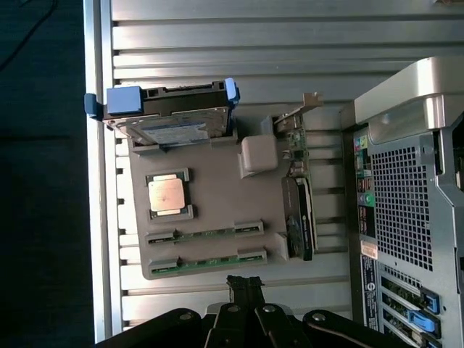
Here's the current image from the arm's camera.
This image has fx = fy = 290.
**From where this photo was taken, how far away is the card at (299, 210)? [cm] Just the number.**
30.3

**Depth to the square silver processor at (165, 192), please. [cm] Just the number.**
35.5

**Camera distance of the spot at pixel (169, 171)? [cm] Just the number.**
35.8

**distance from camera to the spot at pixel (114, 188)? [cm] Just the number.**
37.5

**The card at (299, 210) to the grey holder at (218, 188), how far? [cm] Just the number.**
11.4

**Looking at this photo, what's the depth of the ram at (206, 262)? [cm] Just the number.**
35.8

